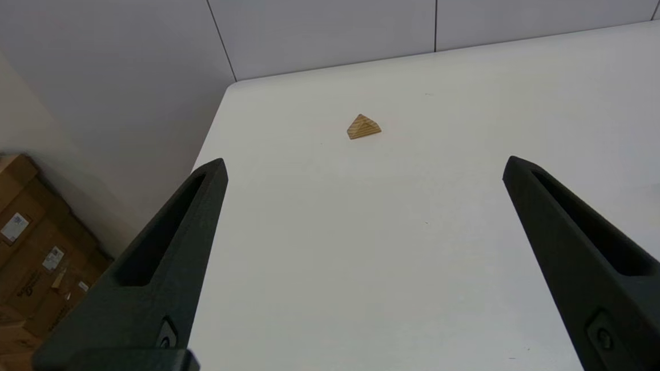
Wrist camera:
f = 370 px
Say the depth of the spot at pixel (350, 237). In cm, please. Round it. 41
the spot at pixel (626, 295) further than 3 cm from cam yes
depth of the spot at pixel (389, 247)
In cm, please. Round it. 39
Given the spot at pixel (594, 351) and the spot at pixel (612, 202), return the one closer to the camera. spot at pixel (594, 351)
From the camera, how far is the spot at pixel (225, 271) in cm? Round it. 40
